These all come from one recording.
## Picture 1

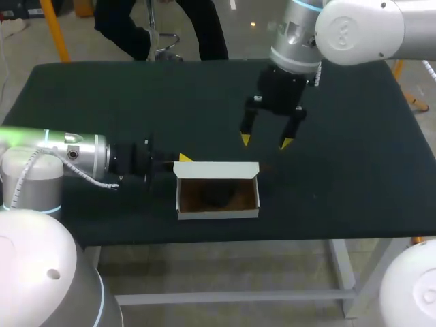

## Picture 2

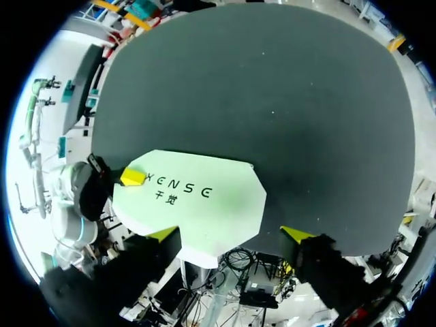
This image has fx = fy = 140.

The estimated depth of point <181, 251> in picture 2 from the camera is 16 centimetres.
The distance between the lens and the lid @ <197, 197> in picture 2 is 19 centimetres.
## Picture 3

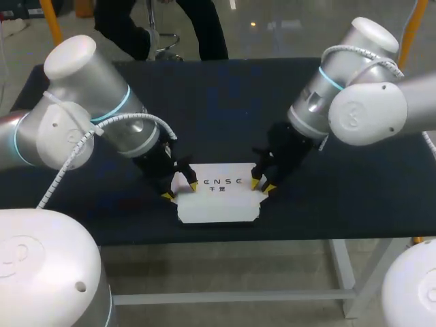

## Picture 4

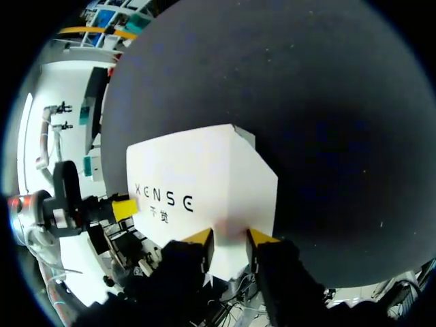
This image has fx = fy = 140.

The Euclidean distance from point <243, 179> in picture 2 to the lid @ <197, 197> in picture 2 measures 8 centimetres.
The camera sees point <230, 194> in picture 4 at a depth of 10 centimetres.
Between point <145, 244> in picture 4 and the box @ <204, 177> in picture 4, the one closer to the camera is the box @ <204, 177> in picture 4.
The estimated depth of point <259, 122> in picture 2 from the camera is 24 centimetres.
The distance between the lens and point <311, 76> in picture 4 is 9 centimetres.
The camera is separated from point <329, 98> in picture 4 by 9 centimetres.
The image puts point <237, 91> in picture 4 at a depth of 13 centimetres.
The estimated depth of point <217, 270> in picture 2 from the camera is 100 centimetres.
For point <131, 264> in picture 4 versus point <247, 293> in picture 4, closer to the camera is point <247, 293> in picture 4.
